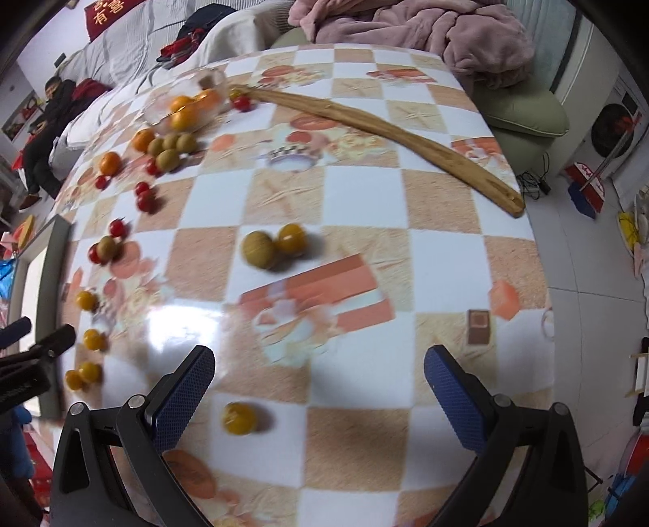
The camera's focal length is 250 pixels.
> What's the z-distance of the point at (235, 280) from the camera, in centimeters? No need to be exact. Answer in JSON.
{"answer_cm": 18}
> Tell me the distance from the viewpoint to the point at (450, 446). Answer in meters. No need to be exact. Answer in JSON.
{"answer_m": 0.12}
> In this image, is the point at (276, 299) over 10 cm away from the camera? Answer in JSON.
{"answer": true}
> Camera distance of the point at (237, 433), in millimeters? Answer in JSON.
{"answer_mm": 125}
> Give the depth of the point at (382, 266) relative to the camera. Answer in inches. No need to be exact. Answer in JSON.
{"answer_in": 7}
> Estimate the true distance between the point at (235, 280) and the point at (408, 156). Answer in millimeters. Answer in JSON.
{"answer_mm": 186}
